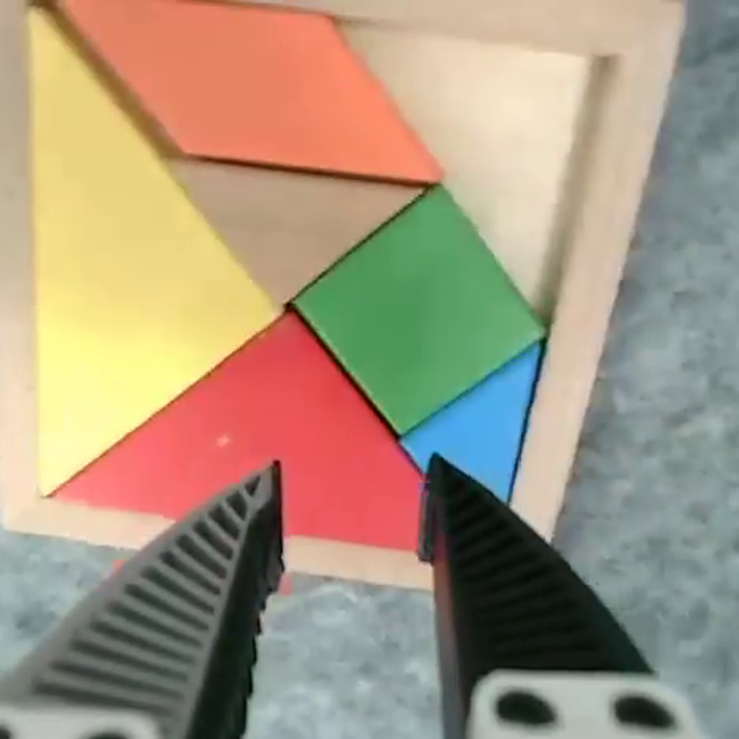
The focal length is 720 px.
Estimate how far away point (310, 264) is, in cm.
13.7
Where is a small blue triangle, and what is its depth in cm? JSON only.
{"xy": [474, 433], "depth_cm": 14.6}
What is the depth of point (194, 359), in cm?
14.5
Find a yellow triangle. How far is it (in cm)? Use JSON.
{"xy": [147, 301], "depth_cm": 14.2}
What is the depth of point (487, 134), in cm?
13.4
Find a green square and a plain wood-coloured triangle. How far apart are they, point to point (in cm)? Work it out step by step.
Green square: pixel (418, 310), depth ≈ 13.7 cm
Plain wood-coloured triangle: pixel (288, 223), depth ≈ 13.5 cm
Difference in the image plane ≈ 2.9 cm
Depth difference = 13.7 − 13.5 = 0.2 cm
Straight-line distance = √(difference in the image plane² + depth difference²) = √(2.9² + 0.2²) = 2.9 cm
